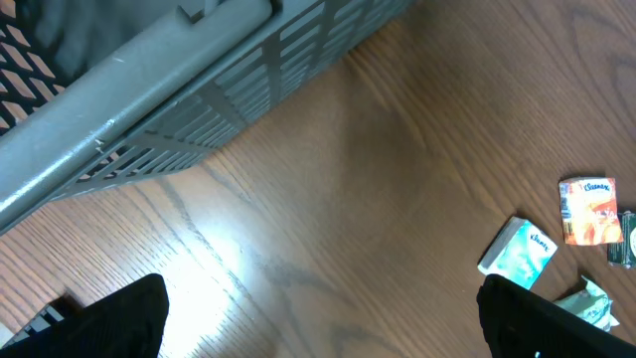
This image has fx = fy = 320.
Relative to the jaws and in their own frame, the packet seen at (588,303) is 30.0 centimeters right, 20.9 centimeters down and 18.9 centimeters forward.
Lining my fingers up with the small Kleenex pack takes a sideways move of 21.9 centimeters right.
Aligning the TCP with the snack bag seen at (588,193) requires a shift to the right.
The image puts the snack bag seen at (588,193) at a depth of 35.3 centimeters.
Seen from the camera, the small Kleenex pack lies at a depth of 34.7 centimeters.
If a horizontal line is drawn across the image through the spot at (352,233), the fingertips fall below it.
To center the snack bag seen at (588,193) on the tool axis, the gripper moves 29.7 centimeters right and 9.7 centimeters down.
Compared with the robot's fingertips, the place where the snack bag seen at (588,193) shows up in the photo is higher.
